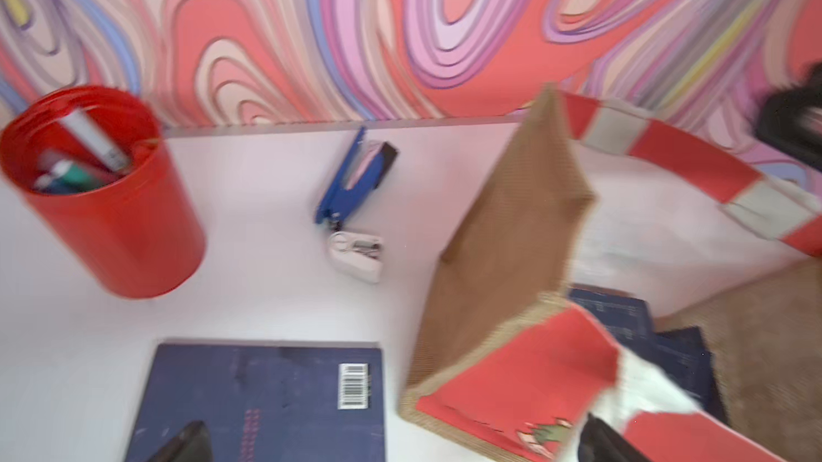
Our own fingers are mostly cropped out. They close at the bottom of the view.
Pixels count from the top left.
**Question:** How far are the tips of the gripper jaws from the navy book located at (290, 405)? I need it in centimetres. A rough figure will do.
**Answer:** 28 cm.

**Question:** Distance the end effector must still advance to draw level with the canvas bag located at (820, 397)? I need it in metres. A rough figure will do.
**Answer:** 0.11 m.

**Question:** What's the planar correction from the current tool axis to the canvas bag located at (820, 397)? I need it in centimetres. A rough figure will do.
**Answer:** 29 cm to the right, 12 cm down.

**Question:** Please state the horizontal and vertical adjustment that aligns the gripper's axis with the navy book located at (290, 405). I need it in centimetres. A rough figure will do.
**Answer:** 9 cm to the left, 20 cm down.

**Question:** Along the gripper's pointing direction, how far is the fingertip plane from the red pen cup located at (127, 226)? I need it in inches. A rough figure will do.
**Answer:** 8 in.

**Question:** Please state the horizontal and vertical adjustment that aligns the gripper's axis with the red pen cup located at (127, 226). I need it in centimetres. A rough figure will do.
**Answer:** 20 cm to the left, 4 cm down.

